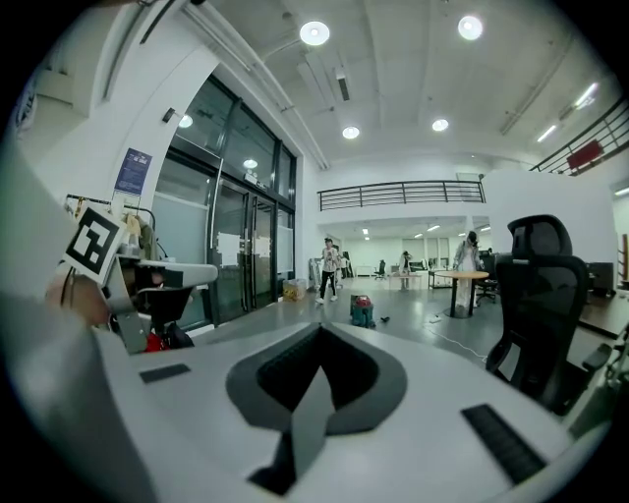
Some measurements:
[request] What distance is the vacuum cleaner at (364, 313) from the camera at? (Unit: m)
[reply] 2.23
[request] What distance is pixel (233, 171) from the camera at? (Unit: m)
[reply] 2.38
[request] What distance is pixel (268, 151) from the camera at? (Unit: m)
[reply] 3.53
